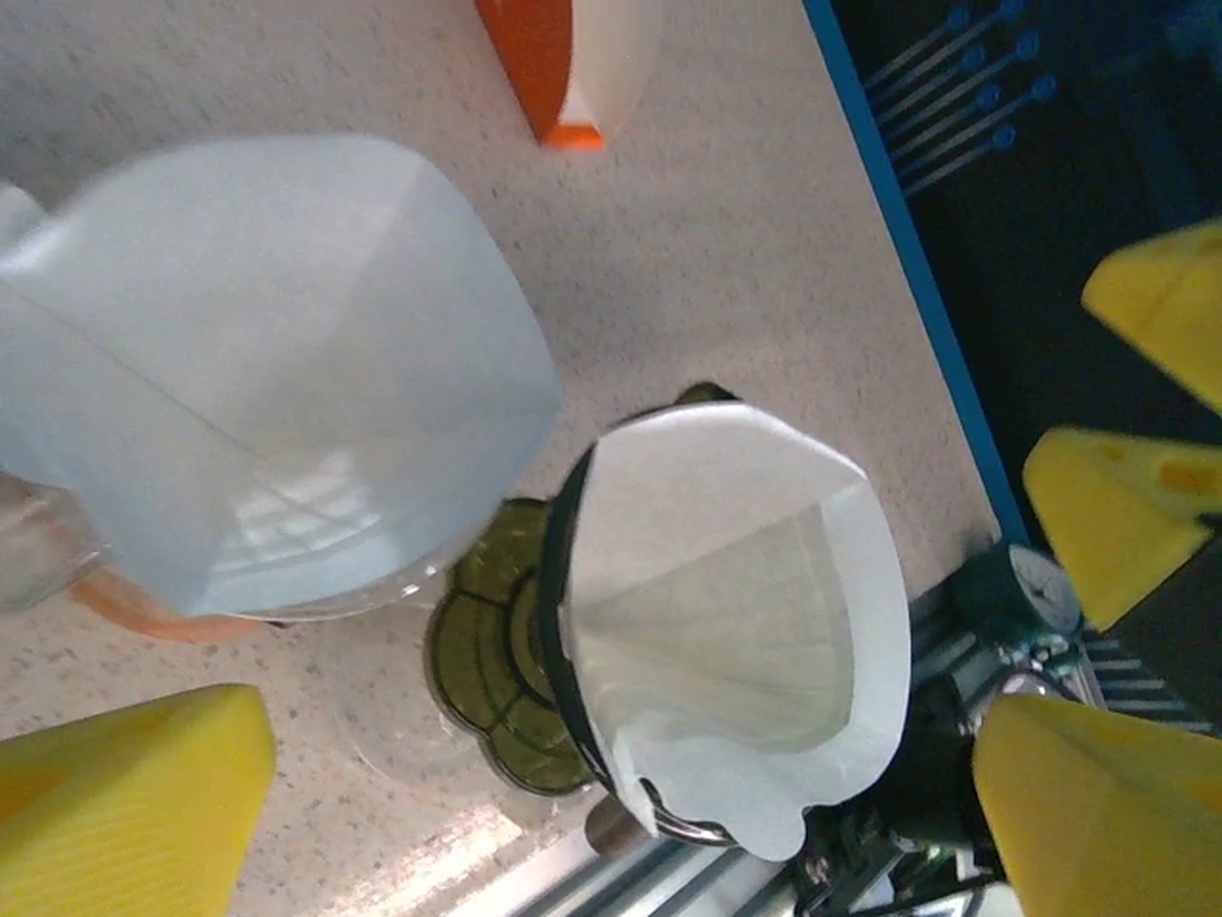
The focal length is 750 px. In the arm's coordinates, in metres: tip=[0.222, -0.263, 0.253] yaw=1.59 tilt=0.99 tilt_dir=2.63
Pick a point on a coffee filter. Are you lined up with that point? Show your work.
Coffee filter: at (736, 612)
Where the gripper would land, going straight down: (235, 715)
Offset right in the image ≈ 0.096 m
Offset up in the image ≈ 0.030 m
Image right, in the arm's axes = (cos(yaw), sin(yaw)) = (cos(1.59), sin(1.59)) = (-0.019, 1.000)
Image up, in the arm's axes = (-sin(yaw), cos(yaw)) = (-1.000, -0.019)
Move = offset right × image right + offset up × image up = 0.096 × (-0.019, 1.000) + 0.030 × (-1.000, -0.019) = (-0.032, 0.095) m
Target = tip + move = (0.222, -0.263) + (-0.032, 0.095) = (0.190, -0.168) m
Length of the move = √((-0.032)² + 0.095²) = 0.100 m
Lined up (within 0.02 m)? 0.100 ≥ 0.02, so no
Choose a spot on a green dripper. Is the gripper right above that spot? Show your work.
Green dripper: at (493, 660)
Where the gripper would land, going straight down: (235, 715)
Offset right in the image ≈ 0.046 m
Offset up in the image ≈ 0.017 m
Image right, in the arm's axes = (cos(yaw), sin(yaw)) = (cos(1.59), sin(1.59)) = (-0.019, 1.000)
Image up, in the arm's axes = (-sin(yaw), cos(yaw)) = (-1.000, -0.019)
Move = offset right × image right + offset up × image up = 0.046 × (-0.019, 1.000) + 0.017 × (-1.000, -0.019) = (-0.018, 0.046) m
Target = tip + move = (0.222, -0.263) + (-0.018, 0.046) = (0.204, -0.217) m
Length of the move = √((-0.018)² + 0.046²) = 0.049 m
Lined up (within 0.02 m)? 0.049 ≥ 0.02, so no
